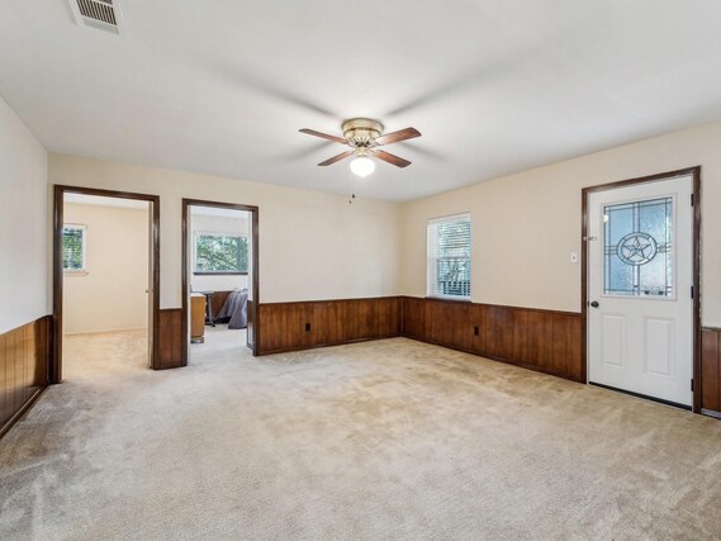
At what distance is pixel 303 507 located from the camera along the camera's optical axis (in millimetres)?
1910

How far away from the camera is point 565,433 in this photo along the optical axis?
8.81 feet

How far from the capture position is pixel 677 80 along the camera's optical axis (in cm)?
235

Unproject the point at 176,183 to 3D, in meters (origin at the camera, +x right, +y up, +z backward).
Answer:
(-2.35, 1.13, -4.79)

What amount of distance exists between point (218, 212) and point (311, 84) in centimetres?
661

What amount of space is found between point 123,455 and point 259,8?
9.25 ft

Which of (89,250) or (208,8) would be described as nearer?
(208,8)

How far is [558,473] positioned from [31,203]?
493cm

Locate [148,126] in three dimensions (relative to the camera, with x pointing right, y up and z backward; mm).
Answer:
(-1865, 1281, -3312)

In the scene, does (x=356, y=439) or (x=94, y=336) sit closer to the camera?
(x=356, y=439)

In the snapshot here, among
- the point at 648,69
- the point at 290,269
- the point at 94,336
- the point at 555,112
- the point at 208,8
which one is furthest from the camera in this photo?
the point at 94,336

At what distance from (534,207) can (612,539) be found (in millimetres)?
3617

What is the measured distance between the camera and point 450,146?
144 inches

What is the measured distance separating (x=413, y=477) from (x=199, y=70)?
2870mm

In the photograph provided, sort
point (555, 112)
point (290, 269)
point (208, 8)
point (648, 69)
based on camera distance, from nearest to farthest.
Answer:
point (208, 8)
point (648, 69)
point (555, 112)
point (290, 269)

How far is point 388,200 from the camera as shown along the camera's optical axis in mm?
6577

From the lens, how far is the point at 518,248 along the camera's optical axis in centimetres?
464

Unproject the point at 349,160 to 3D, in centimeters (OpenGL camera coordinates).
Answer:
(-12, 128, -423)

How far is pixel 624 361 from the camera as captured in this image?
11.8 ft

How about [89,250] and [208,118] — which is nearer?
[208,118]

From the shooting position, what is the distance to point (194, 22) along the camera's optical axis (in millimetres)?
1943

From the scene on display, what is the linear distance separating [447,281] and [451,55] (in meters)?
4.15

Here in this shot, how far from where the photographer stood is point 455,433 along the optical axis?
2717 mm
